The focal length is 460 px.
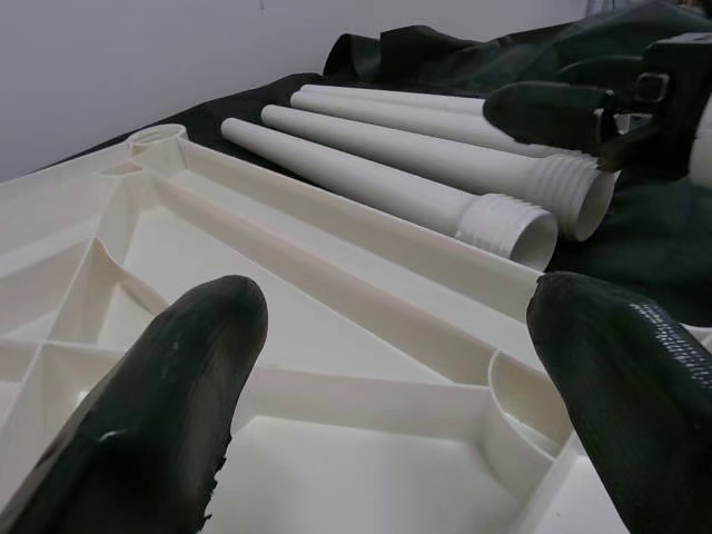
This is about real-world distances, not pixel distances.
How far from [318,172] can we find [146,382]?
27.9cm

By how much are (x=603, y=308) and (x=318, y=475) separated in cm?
12.2

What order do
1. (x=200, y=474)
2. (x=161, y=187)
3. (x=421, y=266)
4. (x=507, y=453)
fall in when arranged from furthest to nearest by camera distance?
(x=161, y=187), (x=421, y=266), (x=507, y=453), (x=200, y=474)

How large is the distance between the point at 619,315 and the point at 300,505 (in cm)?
12.5

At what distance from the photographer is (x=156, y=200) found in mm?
338

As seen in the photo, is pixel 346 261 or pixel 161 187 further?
pixel 161 187

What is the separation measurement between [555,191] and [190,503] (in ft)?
0.69

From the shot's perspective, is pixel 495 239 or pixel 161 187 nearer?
pixel 495 239

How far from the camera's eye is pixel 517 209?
21.0 centimetres

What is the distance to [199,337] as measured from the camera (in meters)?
0.07

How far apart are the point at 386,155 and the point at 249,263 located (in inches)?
5.42

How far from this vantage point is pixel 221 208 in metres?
0.29

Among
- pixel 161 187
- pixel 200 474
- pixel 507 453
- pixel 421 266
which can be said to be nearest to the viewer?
pixel 200 474

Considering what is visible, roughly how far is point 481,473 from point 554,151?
0.553 ft

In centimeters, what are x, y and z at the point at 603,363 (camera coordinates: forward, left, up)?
(7.2, -3.9, -1.5)

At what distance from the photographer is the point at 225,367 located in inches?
3.04

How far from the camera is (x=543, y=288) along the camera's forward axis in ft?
0.31

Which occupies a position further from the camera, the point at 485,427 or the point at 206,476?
the point at 485,427

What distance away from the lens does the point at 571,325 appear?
8.2 cm

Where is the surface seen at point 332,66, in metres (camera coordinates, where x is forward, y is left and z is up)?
(0.685, 0.043, 0.303)

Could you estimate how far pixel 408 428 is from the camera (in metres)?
0.17

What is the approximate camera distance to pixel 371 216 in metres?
0.24

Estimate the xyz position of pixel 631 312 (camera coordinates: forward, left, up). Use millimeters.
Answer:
(71, -43, -7)
